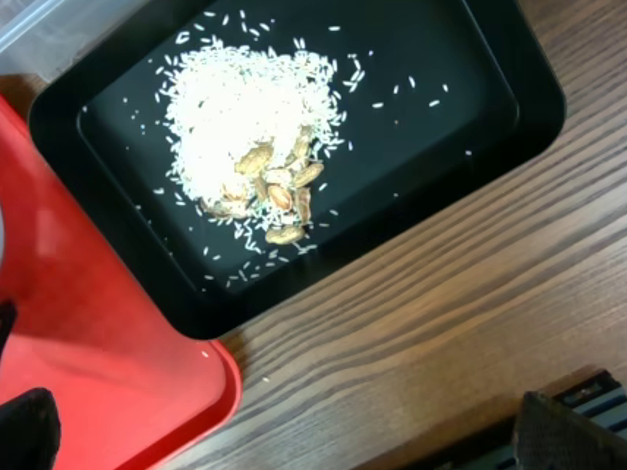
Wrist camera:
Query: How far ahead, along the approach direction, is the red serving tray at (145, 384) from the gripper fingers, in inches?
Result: 8.8 in
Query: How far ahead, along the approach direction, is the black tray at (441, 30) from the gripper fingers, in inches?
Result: 9.3 in
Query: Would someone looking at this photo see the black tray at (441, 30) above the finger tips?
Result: yes
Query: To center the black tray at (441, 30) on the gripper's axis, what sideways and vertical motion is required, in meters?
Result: 0.091 m right / 0.068 m up
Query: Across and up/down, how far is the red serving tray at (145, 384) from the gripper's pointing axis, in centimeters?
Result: 11.3 cm left / 19.1 cm down
